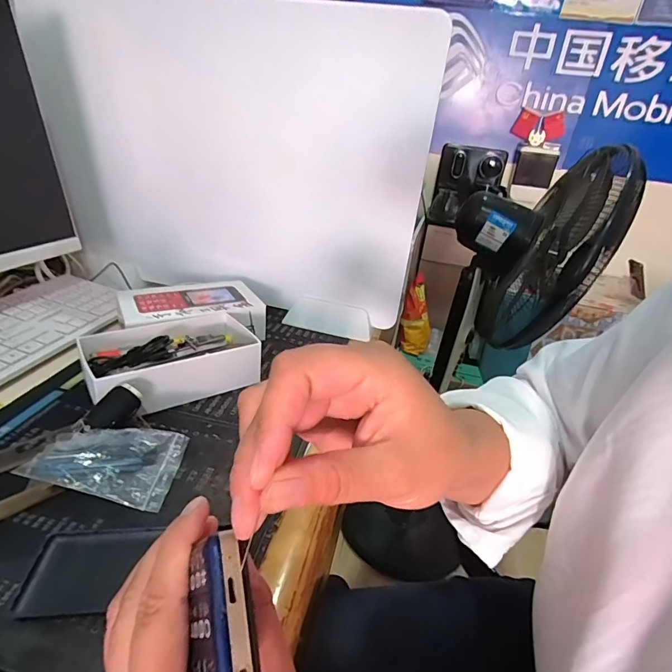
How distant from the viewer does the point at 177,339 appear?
48.9 cm

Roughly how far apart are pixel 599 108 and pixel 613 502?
6.798 ft

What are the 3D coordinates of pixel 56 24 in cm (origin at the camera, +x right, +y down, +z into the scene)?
(-37.7, -41.9, 56.9)

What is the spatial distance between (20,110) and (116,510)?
0.713m

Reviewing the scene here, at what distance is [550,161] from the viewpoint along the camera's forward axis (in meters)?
1.866

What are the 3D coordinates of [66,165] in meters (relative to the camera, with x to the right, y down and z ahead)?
(-0.417, -0.263, 0.654)

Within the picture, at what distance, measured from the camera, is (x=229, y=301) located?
565 mm

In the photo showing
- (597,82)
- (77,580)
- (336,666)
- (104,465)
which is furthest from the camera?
(597,82)

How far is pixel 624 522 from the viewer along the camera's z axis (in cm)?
21.5

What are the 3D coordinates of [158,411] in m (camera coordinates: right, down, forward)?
(-0.179, 0.076, 0.425)

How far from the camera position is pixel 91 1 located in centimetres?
54.8

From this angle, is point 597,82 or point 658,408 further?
point 597,82

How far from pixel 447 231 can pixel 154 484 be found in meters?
1.771

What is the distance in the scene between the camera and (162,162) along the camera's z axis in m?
0.655

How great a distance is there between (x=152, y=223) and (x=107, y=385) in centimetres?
38.6

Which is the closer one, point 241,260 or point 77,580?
point 77,580

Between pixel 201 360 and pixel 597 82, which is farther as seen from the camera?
pixel 597 82

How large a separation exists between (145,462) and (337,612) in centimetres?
19.0

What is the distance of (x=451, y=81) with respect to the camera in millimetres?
1908

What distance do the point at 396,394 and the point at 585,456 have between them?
0.154 metres

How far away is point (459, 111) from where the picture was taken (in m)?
2.010

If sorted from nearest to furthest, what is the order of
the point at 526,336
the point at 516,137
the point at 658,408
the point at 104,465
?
the point at 658,408, the point at 104,465, the point at 526,336, the point at 516,137

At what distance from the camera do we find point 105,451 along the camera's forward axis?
340 millimetres
